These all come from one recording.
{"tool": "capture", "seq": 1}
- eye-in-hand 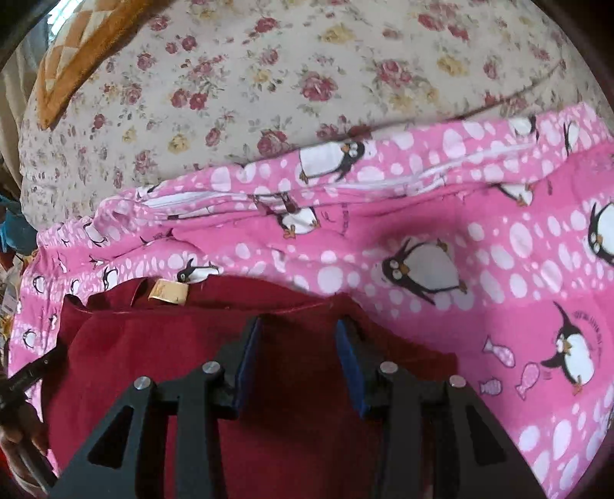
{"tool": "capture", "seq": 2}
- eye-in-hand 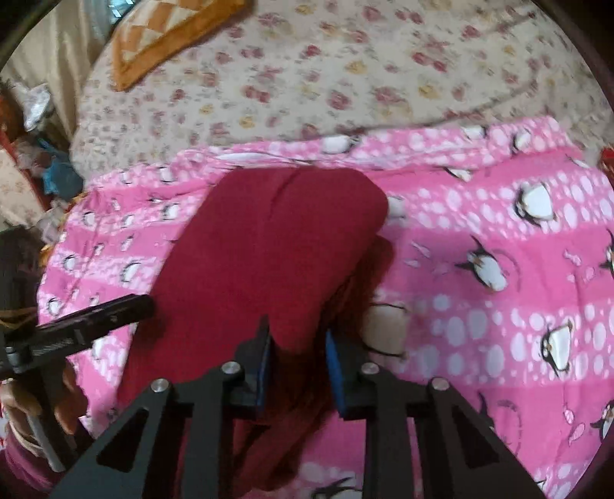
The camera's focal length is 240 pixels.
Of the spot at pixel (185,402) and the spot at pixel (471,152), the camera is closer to the spot at pixel (185,402).
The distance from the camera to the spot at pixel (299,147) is 285 mm.
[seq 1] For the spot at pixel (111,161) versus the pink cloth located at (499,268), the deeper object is the spot at pixel (111,161).
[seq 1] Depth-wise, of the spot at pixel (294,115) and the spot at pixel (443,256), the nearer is the spot at pixel (443,256).
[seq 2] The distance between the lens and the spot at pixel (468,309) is 143 mm.
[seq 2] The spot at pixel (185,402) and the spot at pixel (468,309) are 188 mm apart.
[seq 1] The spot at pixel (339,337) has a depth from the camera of 110 mm.
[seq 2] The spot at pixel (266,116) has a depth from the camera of 293 mm.
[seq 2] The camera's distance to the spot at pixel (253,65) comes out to 277 mm.
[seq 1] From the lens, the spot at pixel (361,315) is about 118 mm away.
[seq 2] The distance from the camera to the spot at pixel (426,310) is 156 mm.
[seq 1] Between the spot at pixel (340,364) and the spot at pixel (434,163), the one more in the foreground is the spot at pixel (340,364).
